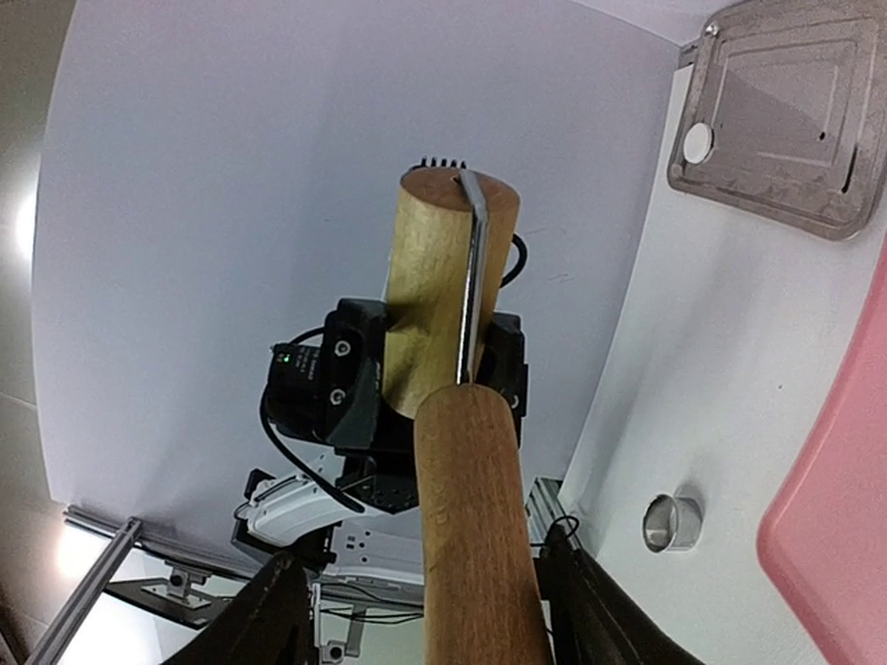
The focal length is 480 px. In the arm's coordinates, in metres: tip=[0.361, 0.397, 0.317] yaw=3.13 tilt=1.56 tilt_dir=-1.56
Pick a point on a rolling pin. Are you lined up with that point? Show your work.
Rolling pin: pixel (481, 589)
Going straight down, the gripper lands at: (470, 575)
Error right in the picture ≈ 0.000 m
Error up in the picture ≈ -0.003 m
Picture right, in the arm's axes = (cos(yaw), sin(yaw)) = (cos(3.13), sin(3.13)) = (-1.000, 0.012)
Picture up, in the arm's axes = (-sin(yaw), cos(yaw)) = (-0.012, -1.000)
Move = error right * picture right + error up * picture up = 0.000 * (-1.000, 0.012) + (-0.003) * (-0.012, -1.000) = (0.000, 0.003) m
New position = tip + move = (0.361, 0.397) + (0.000, 0.003) = (0.361, 0.400) m
Distance to move = sqrt(0.000^2 + 0.003^2) = 0.003 m
Lined up (within 0.02 m)? 0.003 < 0.02, so yes
